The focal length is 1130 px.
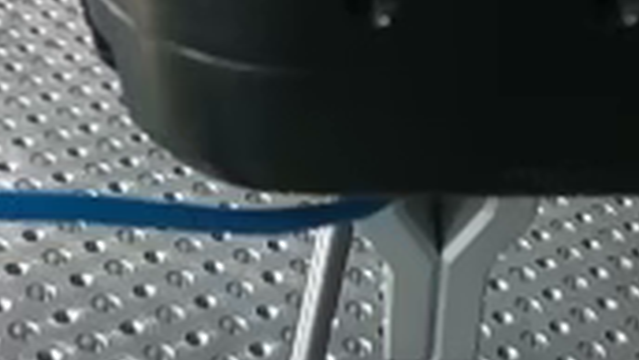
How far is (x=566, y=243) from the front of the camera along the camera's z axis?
1.418 feet

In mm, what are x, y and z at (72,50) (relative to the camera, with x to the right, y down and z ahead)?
(-108, -56, 504)

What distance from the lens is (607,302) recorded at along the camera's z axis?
402 millimetres

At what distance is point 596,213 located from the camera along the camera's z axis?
45.6cm

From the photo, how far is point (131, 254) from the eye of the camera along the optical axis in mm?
376

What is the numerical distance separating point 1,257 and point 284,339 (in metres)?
0.094

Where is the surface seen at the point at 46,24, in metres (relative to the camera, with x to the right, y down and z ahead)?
(-0.123, -0.070, 0.523)

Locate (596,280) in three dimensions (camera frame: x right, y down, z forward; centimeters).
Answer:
(10.2, 3.7, 41.2)

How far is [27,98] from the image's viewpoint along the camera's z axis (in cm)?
45.9

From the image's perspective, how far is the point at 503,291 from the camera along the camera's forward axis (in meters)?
0.395

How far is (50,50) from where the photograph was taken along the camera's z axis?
50.0cm

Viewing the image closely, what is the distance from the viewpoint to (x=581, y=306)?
39.6 centimetres

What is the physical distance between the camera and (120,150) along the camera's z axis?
43.6cm
